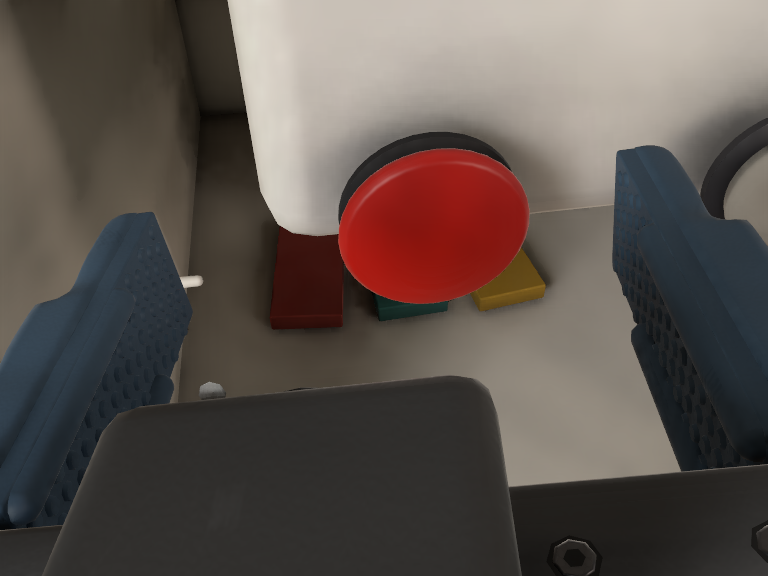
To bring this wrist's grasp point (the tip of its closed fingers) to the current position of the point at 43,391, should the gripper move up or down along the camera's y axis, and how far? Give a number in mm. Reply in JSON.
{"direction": "down", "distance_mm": 27}

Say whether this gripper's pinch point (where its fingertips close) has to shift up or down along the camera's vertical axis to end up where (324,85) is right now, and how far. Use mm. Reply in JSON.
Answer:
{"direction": "up", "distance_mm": 55}

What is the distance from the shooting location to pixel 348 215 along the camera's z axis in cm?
23.8

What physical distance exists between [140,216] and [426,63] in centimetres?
12.1

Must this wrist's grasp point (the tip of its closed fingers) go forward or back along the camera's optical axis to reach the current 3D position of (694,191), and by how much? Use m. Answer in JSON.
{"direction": "back", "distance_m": 0.029}

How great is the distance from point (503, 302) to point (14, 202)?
1.359ft

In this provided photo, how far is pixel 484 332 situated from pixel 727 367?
514mm

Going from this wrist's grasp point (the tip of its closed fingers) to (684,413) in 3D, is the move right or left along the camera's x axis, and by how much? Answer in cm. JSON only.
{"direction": "right", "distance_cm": 4.7}

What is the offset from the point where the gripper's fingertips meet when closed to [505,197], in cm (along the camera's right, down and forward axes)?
(3.9, -1.8, 8.1)

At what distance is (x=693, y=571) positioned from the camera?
6.3 centimetres

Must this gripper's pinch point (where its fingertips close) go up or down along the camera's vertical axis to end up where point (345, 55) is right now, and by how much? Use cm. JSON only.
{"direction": "up", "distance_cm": 6.2}

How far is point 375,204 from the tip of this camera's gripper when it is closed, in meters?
0.077

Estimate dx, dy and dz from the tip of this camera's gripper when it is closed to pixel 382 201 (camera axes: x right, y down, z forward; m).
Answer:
(-0.001, -0.016, 0.075)

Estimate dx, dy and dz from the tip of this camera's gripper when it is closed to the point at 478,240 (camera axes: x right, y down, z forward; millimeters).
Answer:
(31, -5, 88)

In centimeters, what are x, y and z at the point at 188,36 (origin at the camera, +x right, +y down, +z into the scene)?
(-21.2, -27.2, 79.4)

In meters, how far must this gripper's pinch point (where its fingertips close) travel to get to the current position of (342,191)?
0.113

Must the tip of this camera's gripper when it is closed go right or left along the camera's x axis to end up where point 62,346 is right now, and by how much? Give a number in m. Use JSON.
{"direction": "left", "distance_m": 0.053}

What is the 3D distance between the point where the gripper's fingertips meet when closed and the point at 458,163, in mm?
79

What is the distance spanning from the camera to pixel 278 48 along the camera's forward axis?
0.228 meters

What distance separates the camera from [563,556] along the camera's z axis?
0.217ft
